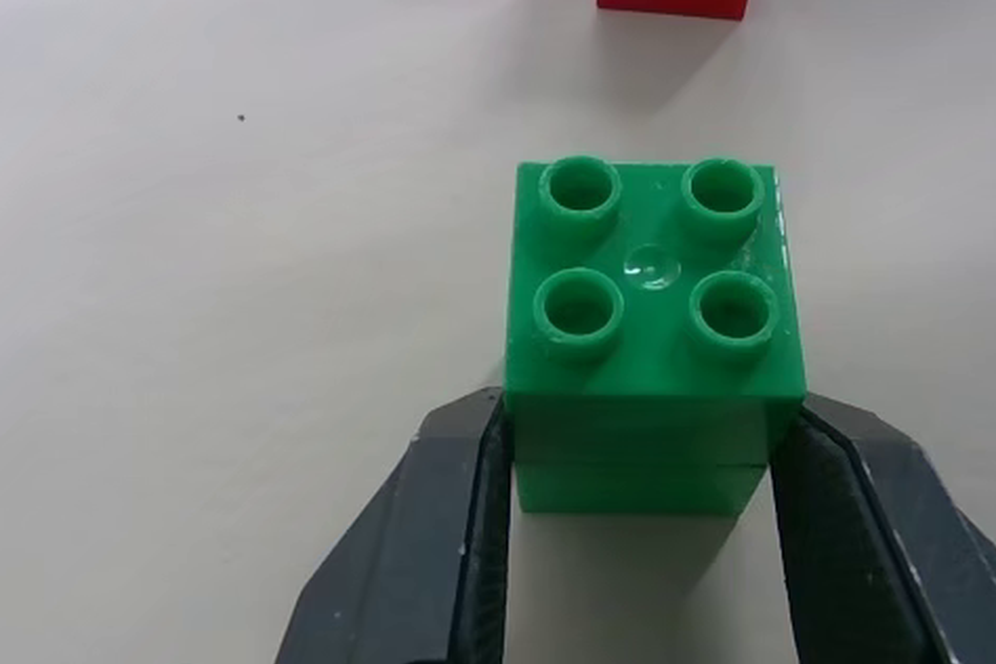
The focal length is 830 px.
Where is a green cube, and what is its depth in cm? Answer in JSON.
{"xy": [654, 341], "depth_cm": 8.3}
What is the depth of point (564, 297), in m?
0.084
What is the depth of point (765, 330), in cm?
8.0
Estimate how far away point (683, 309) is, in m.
0.085
